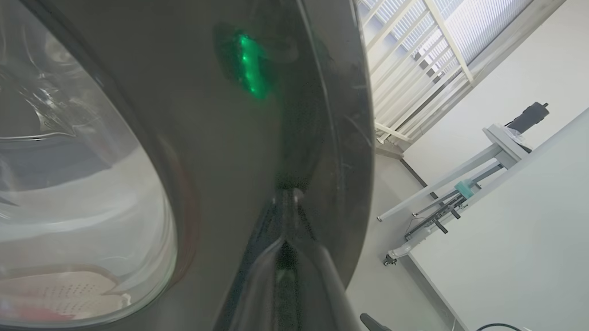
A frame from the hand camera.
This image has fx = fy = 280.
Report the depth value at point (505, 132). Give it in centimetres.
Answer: 147
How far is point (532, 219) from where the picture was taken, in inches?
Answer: 47
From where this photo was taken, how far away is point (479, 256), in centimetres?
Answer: 129
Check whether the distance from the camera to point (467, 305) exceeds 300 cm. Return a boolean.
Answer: false
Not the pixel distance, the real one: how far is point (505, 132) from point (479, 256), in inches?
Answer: 26
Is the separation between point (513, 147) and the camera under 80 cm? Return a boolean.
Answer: false
